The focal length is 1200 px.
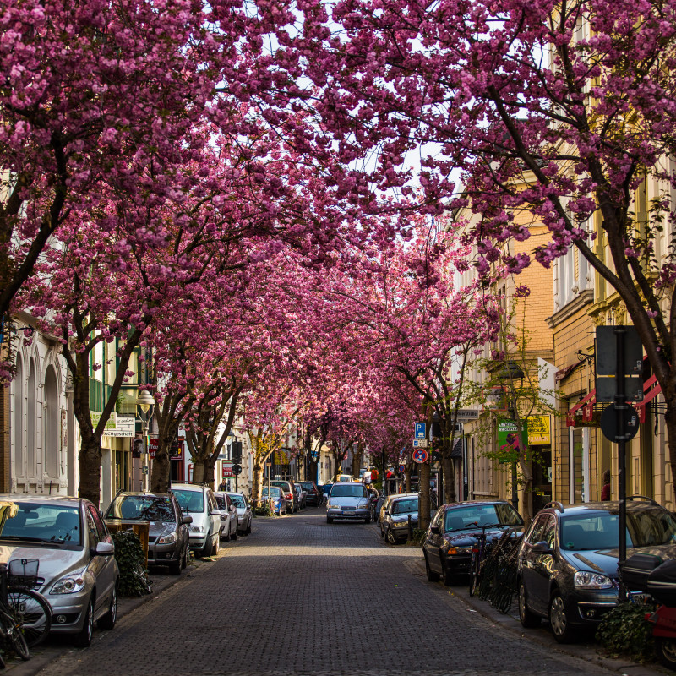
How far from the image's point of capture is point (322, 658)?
12094 millimetres

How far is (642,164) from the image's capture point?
41.9 feet

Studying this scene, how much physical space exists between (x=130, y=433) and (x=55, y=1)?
2171 cm

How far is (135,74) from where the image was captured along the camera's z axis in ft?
36.9

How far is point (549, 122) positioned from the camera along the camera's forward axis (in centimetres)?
1312

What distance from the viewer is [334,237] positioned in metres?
15.5

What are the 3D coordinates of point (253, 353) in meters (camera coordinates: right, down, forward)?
(-2.19, 0.41, 31.06)

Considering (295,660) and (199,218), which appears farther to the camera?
(199,218)

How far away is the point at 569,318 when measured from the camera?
29.9m

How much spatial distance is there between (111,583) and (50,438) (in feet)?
63.5

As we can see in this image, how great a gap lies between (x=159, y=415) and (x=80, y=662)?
2233cm

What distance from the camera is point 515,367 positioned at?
23.8 meters

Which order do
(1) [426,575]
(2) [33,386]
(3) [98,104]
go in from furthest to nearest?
(2) [33,386] → (1) [426,575] → (3) [98,104]

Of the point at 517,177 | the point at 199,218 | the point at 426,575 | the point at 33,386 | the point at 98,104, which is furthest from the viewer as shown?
the point at 33,386

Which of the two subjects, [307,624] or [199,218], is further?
[199,218]

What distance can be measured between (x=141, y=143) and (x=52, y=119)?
90 centimetres

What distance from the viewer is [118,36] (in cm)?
1101

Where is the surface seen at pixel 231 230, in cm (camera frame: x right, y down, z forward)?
(-152, -155, 1717)

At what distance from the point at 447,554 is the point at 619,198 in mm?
10010

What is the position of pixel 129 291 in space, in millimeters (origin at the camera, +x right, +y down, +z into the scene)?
(-3518, -792, 20188)

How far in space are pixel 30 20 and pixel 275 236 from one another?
22.3 feet

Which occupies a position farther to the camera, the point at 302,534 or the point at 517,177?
the point at 302,534

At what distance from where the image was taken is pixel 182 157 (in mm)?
12578
